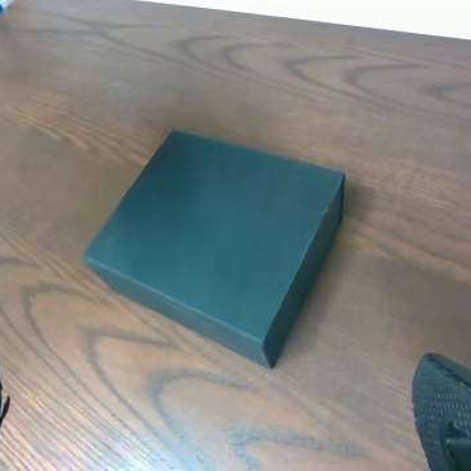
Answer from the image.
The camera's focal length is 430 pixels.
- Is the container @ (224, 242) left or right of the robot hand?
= right
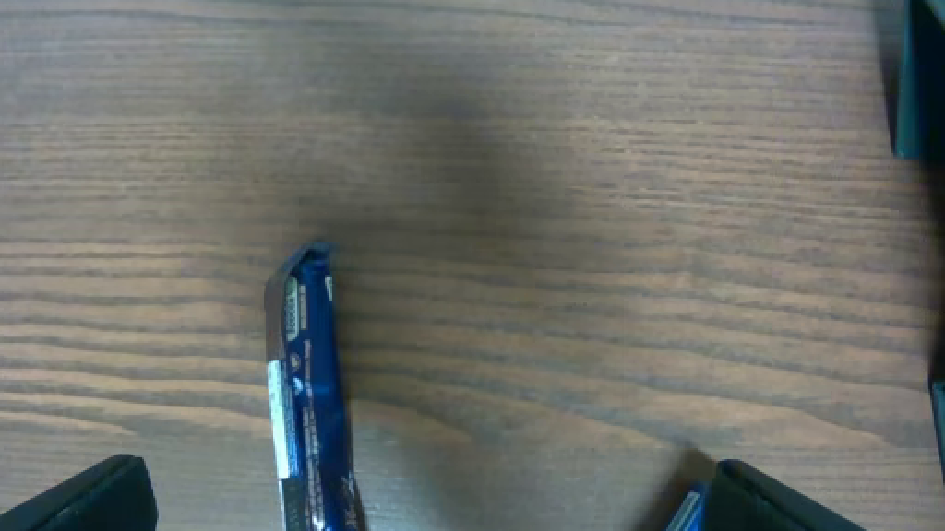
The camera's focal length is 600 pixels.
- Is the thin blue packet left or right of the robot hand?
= left
